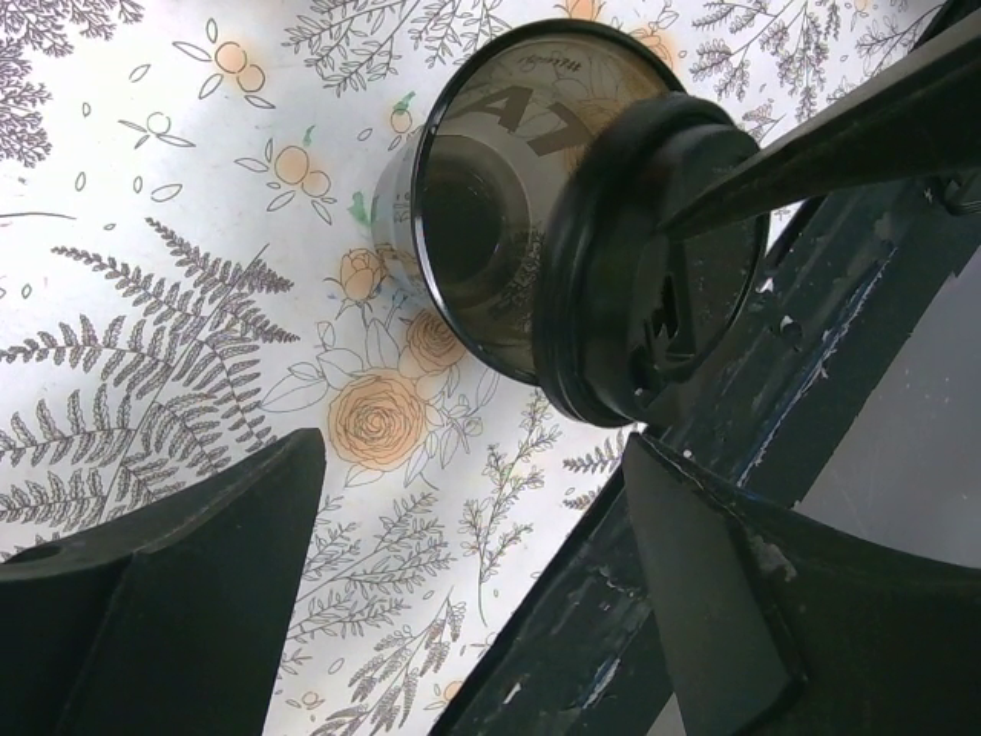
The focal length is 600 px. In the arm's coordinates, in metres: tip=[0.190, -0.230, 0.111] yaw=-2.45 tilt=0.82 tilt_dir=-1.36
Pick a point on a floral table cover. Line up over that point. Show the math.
Floral table cover: at (203, 305)
Spot straight below the gripper: (370, 382)
Gap right in the picture ≈ -0.058 m
Gap up in the picture ≈ 0.031 m
Picture right, in the arm's axes = (cos(yaw), sin(yaw)) = (cos(-2.45), sin(-2.45)) = (-0.770, -0.638)
Picture up, in the arm's axes = (-sin(yaw), cos(yaw)) = (0.638, -0.770)
Move = gap right × picture right + gap up × picture up = -0.058 × (-0.770, -0.638) + 0.031 × (0.638, -0.770) = (0.064, 0.013) m
Target = tip + move = (0.190, -0.230) + (0.064, 0.013) = (0.254, -0.217) m
Length of the move = √(0.064² + 0.013²) = 0.065 m
Lined up before the move (within 0.02 m)? 0.065 ≥ 0.02, so no
